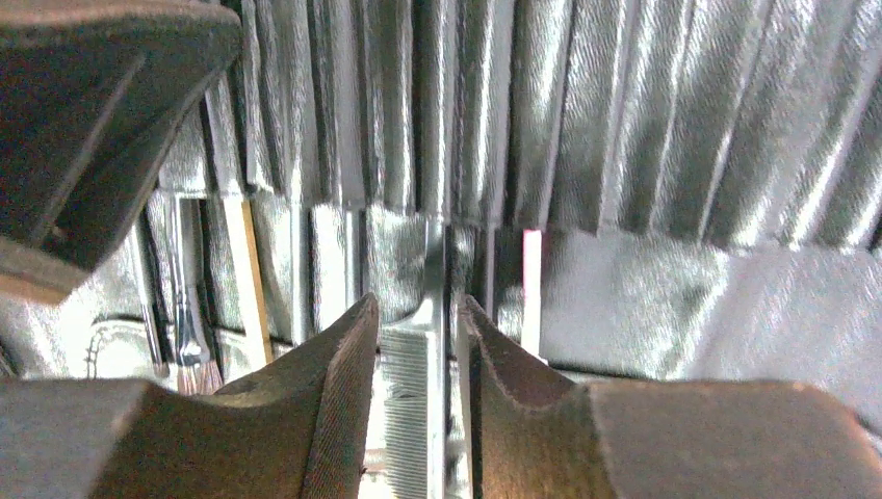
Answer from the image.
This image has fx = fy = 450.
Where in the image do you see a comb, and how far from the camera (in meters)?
x=408, y=416, 0.175 metres
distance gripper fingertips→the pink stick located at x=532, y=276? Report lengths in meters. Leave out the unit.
0.038
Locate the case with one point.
x=645, y=125
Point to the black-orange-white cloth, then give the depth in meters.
Black-orange-white cloth not visible.
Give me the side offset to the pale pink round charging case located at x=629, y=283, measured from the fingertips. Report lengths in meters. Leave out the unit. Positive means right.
Not in this picture.
